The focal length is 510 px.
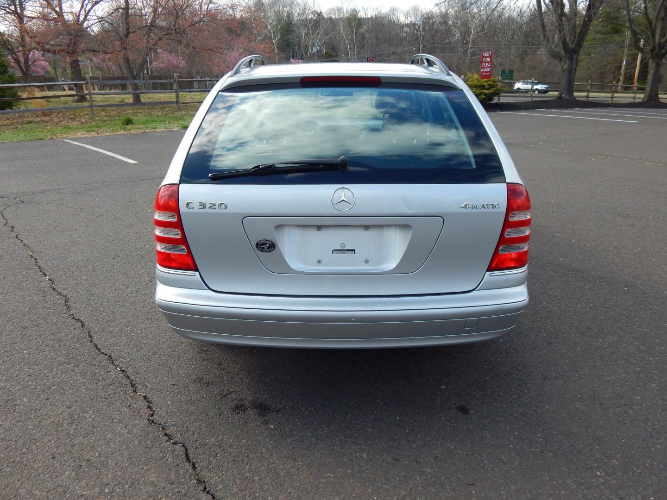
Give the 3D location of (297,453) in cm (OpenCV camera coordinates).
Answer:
(-17, 94, 236)

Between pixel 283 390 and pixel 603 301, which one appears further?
pixel 603 301

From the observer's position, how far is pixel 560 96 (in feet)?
88.5

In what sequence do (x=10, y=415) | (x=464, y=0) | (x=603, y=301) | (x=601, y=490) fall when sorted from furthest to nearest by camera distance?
(x=464, y=0)
(x=603, y=301)
(x=10, y=415)
(x=601, y=490)

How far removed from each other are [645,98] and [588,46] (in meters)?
24.8

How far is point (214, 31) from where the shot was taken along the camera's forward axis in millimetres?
24953

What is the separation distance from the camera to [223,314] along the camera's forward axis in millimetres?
2432

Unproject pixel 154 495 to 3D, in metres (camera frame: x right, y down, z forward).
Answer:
(-0.74, 1.01, 2.11)

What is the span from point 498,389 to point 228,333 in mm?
1516

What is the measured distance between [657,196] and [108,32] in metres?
24.2

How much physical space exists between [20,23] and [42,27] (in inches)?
52.5

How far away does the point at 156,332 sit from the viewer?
3.44 m

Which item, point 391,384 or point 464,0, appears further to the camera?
point 464,0

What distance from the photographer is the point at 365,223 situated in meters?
2.34

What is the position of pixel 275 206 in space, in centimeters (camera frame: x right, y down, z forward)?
(-26, -20, 232)

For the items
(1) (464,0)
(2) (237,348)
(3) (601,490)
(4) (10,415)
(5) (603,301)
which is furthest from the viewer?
(1) (464,0)

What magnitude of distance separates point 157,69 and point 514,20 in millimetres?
52731

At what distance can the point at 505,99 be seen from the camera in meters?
36.2

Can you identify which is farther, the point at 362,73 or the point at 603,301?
the point at 603,301

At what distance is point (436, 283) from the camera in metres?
2.46

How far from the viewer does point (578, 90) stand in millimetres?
42531

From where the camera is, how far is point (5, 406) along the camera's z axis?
8.77 feet

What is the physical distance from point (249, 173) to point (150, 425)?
1339 millimetres
